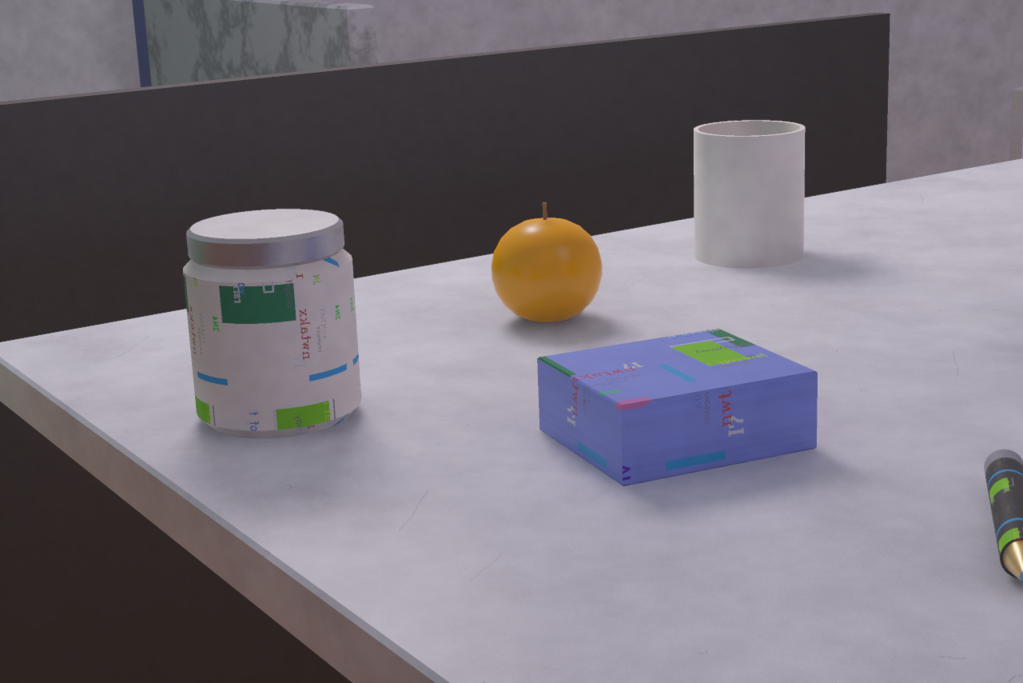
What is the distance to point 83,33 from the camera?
151.79 inches

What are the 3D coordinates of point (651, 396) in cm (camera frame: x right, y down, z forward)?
(6.1, 2.4, 70.5)

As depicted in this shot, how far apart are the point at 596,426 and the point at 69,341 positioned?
1.317 ft

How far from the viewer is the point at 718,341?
785 mm

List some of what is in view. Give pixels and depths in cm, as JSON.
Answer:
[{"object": "box", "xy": [677, 405], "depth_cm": 70.5}]

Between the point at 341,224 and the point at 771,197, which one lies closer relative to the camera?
the point at 341,224

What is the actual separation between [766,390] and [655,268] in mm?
387

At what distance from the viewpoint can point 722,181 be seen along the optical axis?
1083mm

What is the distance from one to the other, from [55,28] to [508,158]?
107.14 inches

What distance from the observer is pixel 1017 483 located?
2.120 ft

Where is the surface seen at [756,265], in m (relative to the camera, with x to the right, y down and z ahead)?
(0.166, -0.051, 1.091)

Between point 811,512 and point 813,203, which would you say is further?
point 813,203

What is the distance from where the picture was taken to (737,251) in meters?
1.091

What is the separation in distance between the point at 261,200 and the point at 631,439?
26.00 inches

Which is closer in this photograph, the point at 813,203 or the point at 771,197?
the point at 771,197

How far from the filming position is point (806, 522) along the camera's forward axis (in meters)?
0.657

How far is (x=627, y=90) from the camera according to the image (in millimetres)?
1469

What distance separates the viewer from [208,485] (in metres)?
0.727
